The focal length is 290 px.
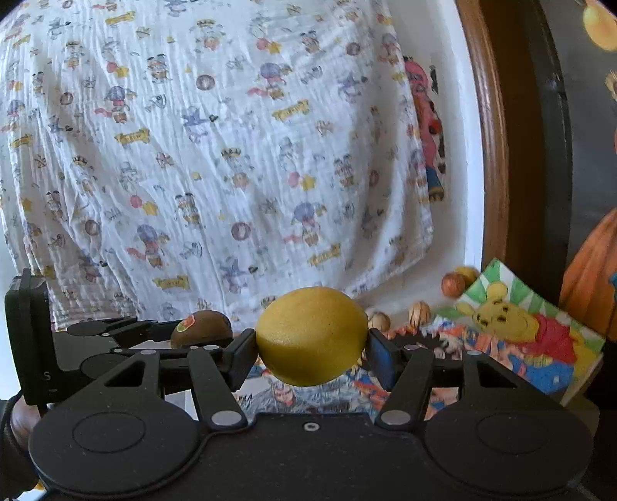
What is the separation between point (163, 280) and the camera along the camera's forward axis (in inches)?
20.12

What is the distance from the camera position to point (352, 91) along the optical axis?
489 millimetres

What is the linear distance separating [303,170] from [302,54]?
24.8 centimetres

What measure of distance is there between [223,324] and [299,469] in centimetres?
23.0

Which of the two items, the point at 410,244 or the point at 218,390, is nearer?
the point at 218,390

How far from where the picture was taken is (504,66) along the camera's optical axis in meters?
0.462

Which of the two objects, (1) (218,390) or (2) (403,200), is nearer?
(1) (218,390)

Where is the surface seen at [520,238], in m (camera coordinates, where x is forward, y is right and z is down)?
(0.615, 0.550, -0.072)

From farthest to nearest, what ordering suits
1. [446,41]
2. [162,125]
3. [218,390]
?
1. [446,41]
2. [162,125]
3. [218,390]

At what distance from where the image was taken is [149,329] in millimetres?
247

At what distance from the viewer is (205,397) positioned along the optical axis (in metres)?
0.063

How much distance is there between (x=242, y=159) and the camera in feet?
1.602

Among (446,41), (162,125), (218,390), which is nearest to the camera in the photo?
(218,390)

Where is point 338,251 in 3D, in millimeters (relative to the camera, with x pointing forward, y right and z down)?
(587, 55, -29)

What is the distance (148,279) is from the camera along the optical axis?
19.83 inches

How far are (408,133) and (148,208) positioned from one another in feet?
1.829

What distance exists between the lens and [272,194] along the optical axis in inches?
20.34

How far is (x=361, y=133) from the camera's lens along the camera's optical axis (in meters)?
0.521

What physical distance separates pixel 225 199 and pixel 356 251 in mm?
292

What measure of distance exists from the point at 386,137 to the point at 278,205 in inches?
11.10

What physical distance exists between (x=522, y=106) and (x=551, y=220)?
13.25 inches

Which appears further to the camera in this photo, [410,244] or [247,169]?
[410,244]

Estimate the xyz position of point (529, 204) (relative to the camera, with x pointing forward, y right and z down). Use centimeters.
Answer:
(59.8, 58.4, -16.5)
